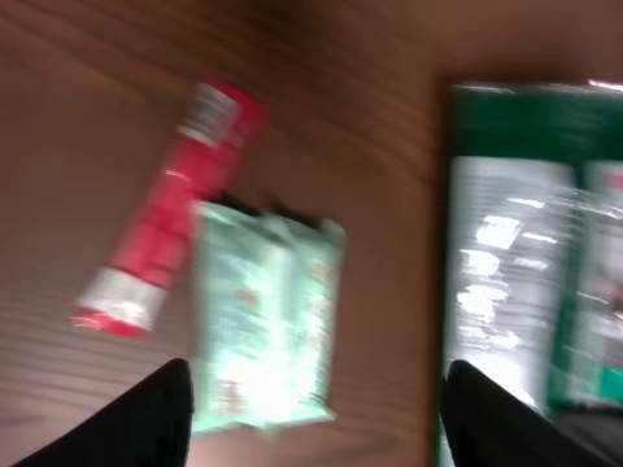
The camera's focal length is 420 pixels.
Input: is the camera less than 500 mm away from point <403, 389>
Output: Yes.
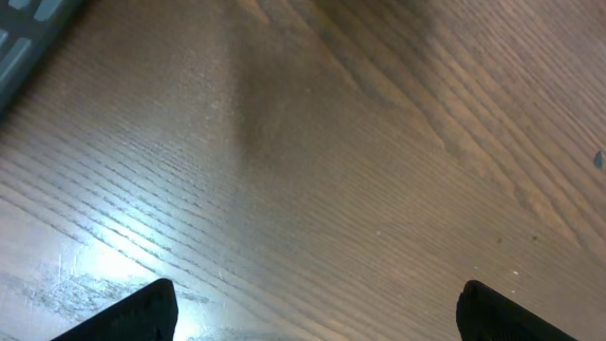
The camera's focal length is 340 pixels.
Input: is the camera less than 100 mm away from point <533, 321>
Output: Yes.
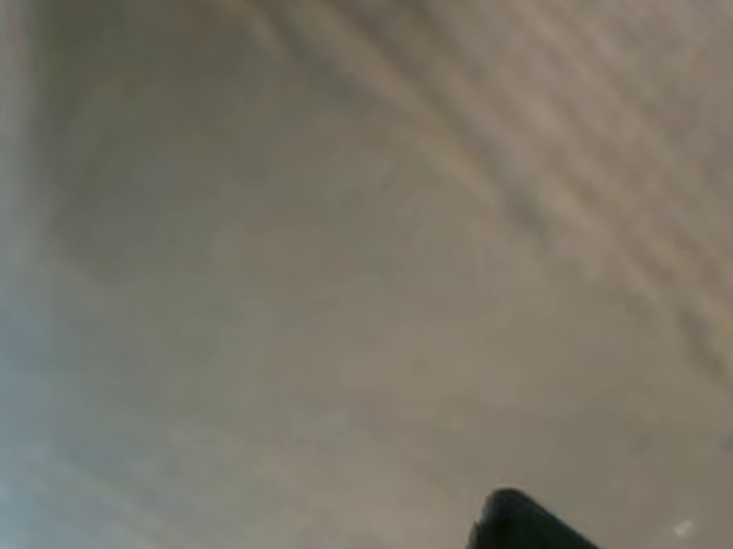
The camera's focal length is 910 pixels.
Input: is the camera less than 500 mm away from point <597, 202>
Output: Yes.
